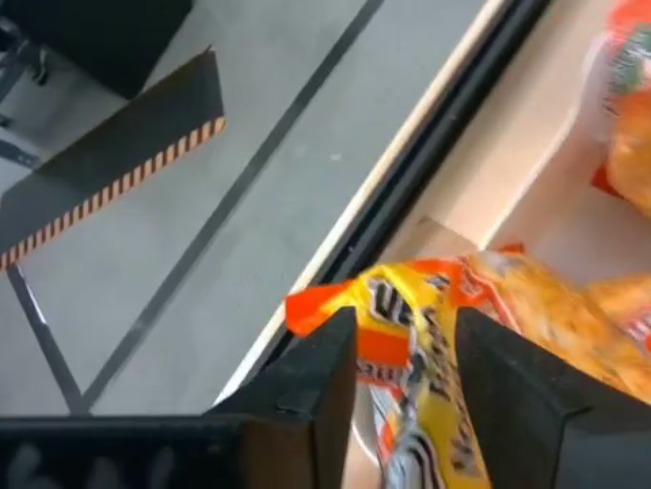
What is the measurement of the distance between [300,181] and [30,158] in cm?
191.4

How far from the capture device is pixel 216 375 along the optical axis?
1.41 metres

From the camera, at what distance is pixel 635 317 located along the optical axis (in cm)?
13.4

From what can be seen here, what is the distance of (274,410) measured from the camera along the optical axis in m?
0.06

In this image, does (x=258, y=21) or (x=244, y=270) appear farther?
(x=258, y=21)

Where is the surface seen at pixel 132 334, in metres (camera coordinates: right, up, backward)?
(-0.709, -0.334, -1.689)

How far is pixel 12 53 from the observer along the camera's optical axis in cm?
261.3

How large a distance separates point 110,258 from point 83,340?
0.34m

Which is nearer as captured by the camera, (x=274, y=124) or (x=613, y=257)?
(x=613, y=257)

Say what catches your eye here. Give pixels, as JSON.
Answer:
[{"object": "orange packet", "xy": [412, 355]}]

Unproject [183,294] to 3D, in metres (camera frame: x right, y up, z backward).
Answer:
(-0.500, -0.177, -1.618)

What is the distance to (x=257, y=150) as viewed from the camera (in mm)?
1682

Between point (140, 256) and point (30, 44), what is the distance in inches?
67.20

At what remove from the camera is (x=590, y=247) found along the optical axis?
0.647 ft

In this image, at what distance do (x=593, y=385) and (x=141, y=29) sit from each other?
2.58 m

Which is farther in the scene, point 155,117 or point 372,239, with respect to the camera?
point 155,117

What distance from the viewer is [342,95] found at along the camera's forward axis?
61.23 inches

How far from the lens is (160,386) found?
1519 mm
